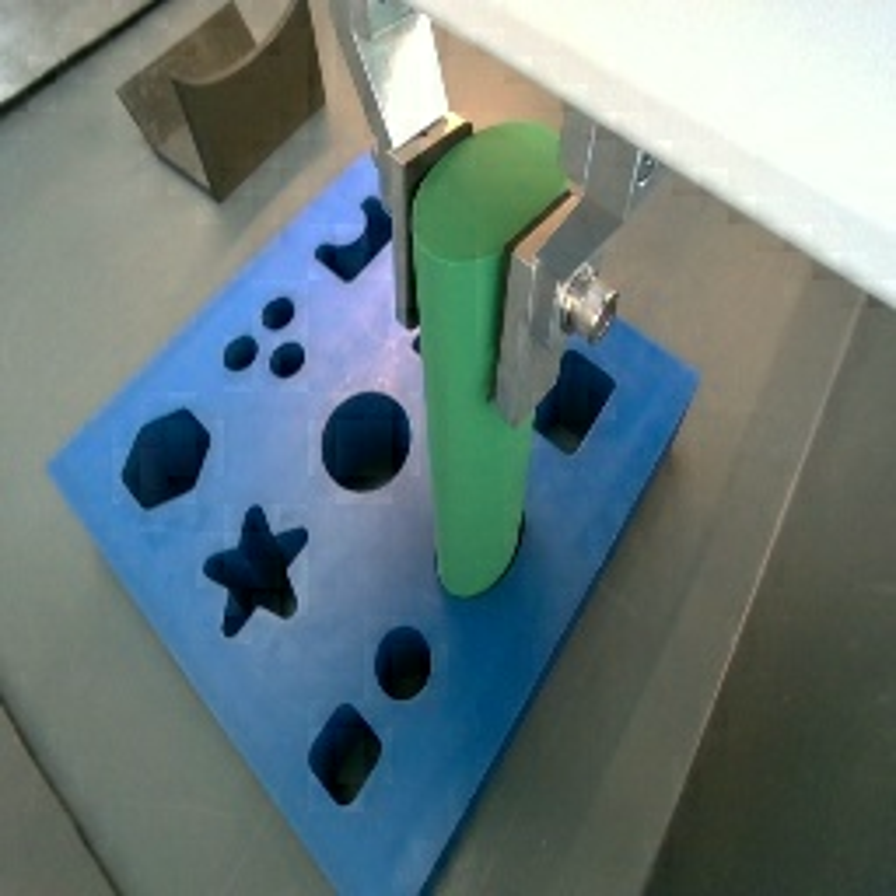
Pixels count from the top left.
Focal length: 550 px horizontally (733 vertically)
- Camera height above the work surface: 26.2 cm
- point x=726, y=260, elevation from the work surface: 0.0 cm
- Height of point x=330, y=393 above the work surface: 4.9 cm
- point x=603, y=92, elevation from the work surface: 21.8 cm
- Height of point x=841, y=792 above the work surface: 7.5 cm
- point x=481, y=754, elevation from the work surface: 4.9 cm
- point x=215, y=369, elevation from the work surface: 4.9 cm
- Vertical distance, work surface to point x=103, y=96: 0.0 cm
